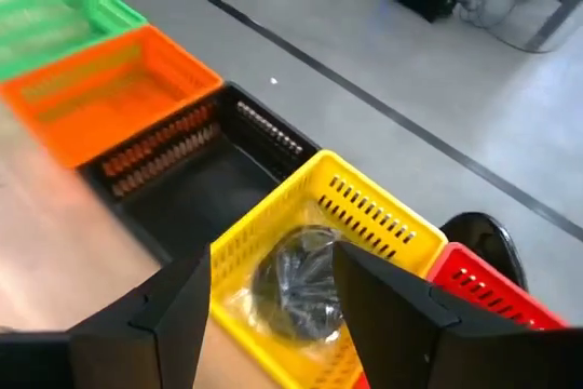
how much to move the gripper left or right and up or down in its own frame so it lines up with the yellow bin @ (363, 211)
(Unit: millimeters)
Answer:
83 mm to the right and 54 mm down
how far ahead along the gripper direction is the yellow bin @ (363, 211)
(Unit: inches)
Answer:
approximately 6.2 in
